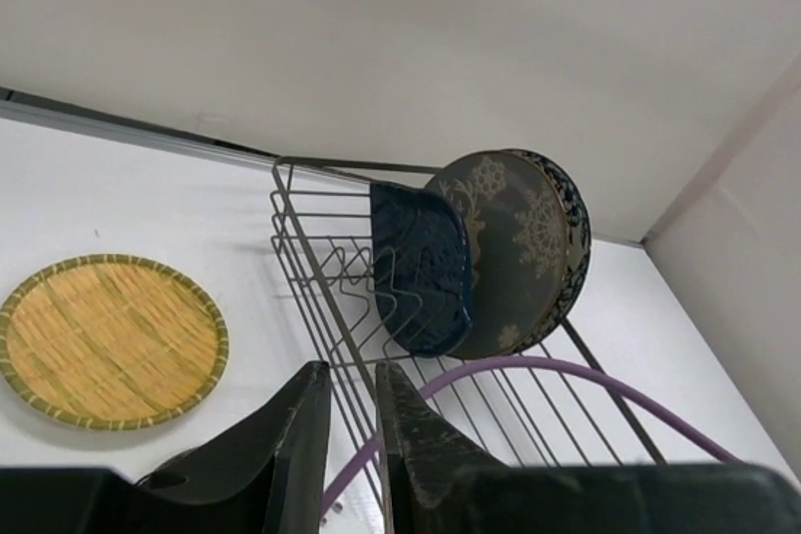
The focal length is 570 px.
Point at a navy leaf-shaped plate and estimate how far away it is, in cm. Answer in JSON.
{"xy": [420, 264], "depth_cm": 56.7}
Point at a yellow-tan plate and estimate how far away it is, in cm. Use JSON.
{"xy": [111, 340], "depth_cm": 47.2}
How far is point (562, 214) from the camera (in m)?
0.50
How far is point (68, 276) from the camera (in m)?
0.48
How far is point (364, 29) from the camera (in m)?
0.65
